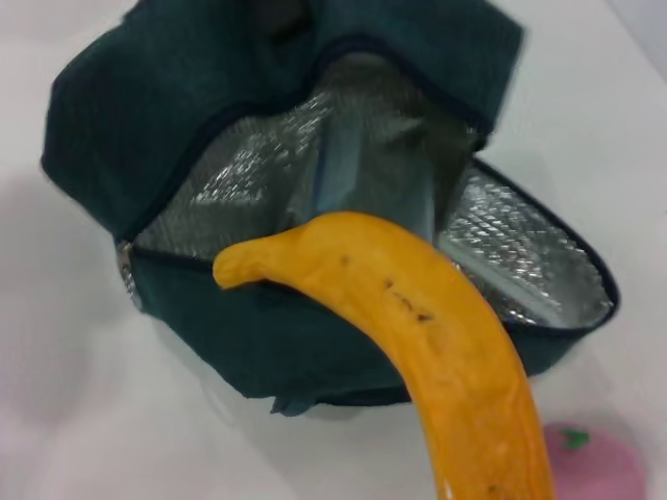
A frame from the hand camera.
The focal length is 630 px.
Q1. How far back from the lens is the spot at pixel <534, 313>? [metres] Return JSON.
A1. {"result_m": 0.339}

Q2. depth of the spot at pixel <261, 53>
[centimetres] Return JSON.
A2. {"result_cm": 24.1}

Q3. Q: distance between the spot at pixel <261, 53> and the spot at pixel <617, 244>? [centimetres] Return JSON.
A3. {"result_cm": 32.0}

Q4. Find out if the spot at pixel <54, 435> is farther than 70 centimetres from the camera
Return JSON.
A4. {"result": false}

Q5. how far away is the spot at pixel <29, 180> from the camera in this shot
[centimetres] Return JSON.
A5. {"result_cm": 43.7}

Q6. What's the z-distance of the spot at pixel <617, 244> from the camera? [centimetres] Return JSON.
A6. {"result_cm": 45.4}

